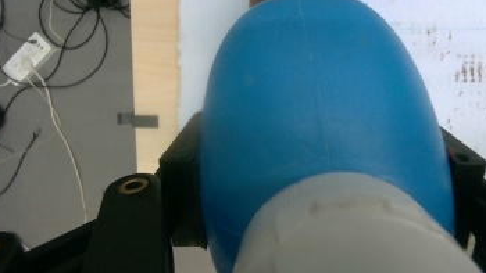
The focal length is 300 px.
Is the blue bottle at column 317, row 108 sitting left or right of the power strip at column 25, row 57 in the photo? right
To get the blue bottle at column 317, row 108 onto the power strip at column 25, row 57, is the required image direction down or up? up
If someone dragged the blue bottle at column 317, row 108 to the power strip at column 25, row 57, would that drag bring the object closer to the camera or farther from it? farther
Is the power strip at column 25, row 57 less than 5 cm in width? nope
